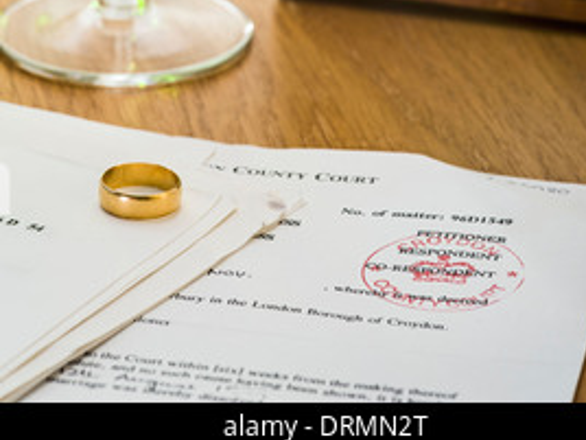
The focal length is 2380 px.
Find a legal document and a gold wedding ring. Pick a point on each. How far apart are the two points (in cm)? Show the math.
Legal document: at (372, 292), depth ≈ 60.0 cm
Gold wedding ring: at (141, 191), depth ≈ 63.2 cm
Offset across the image ≈ 6.5 cm
Depth offset = 63.2 − 60.0 = 3.2 cm
Distance = √(offset across the image² + depth offset²) = √(6.5² + 3.2²) = 7.2 cm
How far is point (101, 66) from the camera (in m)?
0.730
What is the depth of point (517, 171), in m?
0.676
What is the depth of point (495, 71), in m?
0.746
